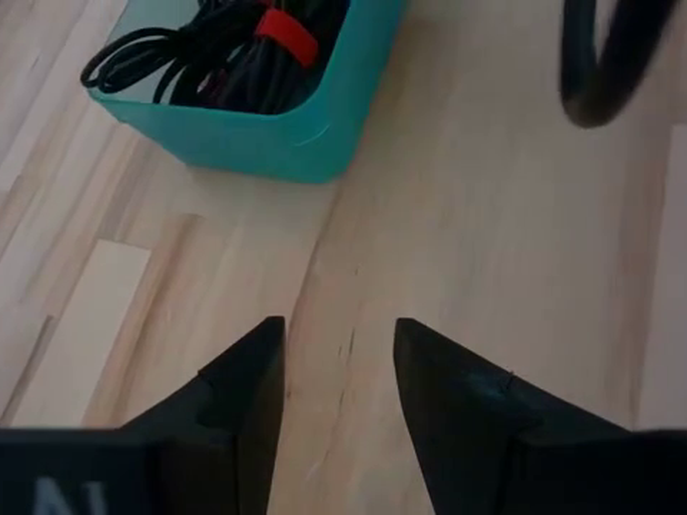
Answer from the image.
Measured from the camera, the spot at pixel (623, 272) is 19.3 cm away.
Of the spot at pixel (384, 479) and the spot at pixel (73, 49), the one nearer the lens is the spot at pixel (384, 479).
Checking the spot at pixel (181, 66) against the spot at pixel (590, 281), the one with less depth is the spot at pixel (590, 281).
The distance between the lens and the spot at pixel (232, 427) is 5.8 cm.
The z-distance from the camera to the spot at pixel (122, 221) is 25.9 cm.
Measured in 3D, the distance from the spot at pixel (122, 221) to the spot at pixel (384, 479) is 19.6 cm.
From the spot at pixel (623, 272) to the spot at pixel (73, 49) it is 37.7 cm.
